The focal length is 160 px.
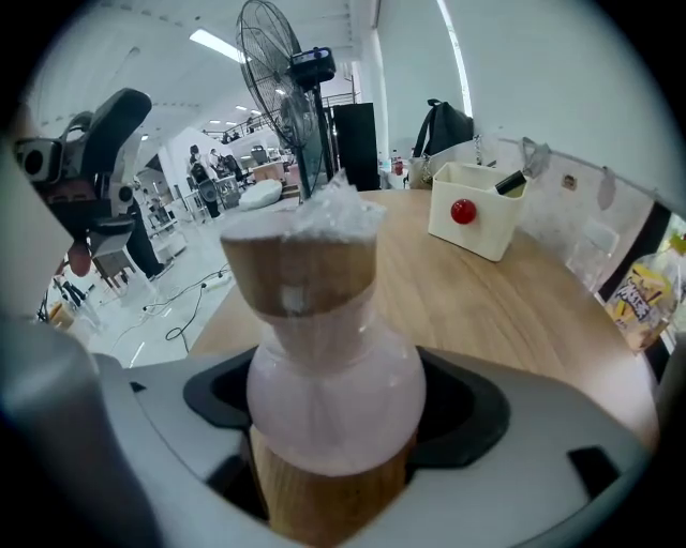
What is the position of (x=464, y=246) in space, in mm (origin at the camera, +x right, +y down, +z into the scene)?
(170, -32, 193)

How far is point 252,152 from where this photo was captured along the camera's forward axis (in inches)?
146.44

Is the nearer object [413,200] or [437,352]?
[437,352]

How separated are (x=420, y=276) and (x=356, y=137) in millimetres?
1667

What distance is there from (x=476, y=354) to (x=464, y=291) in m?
0.067

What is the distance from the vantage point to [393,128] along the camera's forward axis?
166.5cm

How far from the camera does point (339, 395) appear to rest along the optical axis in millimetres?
62

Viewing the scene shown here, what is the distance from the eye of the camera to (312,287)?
71mm

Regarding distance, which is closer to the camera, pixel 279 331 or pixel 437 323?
pixel 279 331

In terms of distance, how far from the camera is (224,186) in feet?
10.720

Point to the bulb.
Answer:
[333,412]

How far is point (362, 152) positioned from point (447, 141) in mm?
1000

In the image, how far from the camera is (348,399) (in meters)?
0.061

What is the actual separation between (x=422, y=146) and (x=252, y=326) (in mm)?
1138

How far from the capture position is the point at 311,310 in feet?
0.240

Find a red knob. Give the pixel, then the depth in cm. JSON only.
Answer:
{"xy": [462, 211], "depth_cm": 16.4}

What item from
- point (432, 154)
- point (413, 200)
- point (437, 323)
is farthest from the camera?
point (432, 154)

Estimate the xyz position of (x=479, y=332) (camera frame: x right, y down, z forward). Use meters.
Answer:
(0.110, 0.050, 0.102)

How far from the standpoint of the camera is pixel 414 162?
0.478 m

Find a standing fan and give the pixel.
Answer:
(281,80)
